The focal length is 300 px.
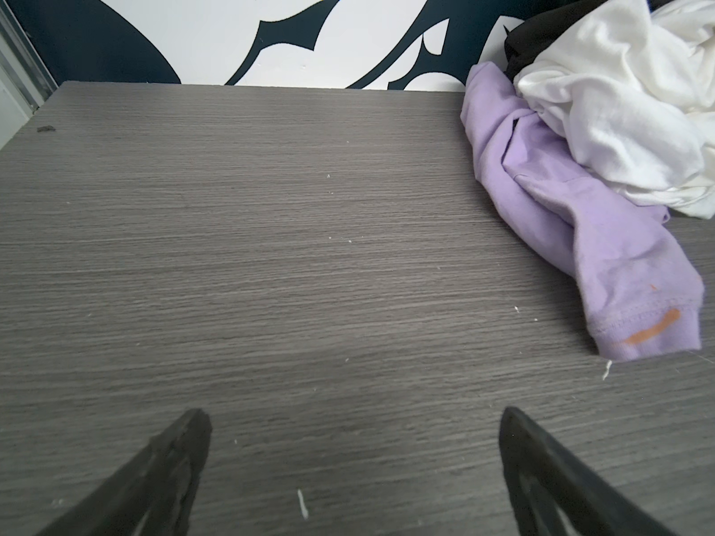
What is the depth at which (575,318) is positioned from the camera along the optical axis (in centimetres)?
20.2

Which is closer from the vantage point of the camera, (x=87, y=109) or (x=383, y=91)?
(x=87, y=109)

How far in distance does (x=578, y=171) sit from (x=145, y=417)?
0.330m

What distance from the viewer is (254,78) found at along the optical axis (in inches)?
14.27

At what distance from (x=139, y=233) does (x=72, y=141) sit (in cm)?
15.0

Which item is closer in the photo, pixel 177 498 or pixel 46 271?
pixel 177 498

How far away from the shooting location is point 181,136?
0.941 feet

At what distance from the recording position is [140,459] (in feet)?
0.229

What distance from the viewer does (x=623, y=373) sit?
0.184m

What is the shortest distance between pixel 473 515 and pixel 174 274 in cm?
20.4

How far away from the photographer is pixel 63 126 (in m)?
0.280

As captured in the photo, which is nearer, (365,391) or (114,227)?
(365,391)

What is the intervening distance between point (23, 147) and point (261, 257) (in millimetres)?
254

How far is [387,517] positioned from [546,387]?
0.354 ft

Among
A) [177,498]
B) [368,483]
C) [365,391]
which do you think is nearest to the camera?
[177,498]

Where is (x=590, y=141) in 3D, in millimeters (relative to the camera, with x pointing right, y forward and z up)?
(183, 239, 94)

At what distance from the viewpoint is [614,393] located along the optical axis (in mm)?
176

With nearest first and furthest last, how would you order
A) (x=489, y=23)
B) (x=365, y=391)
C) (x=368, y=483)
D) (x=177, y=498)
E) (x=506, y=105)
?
1. (x=177, y=498)
2. (x=368, y=483)
3. (x=365, y=391)
4. (x=506, y=105)
5. (x=489, y=23)

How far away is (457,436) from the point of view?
154 mm

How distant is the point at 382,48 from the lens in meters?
0.364

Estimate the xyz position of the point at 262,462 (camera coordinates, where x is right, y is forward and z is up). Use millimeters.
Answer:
(-44, 138, -83)

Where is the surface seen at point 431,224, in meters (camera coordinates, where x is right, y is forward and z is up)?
(0.059, 0.240, 0.033)

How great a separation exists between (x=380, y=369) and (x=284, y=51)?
36.0 cm
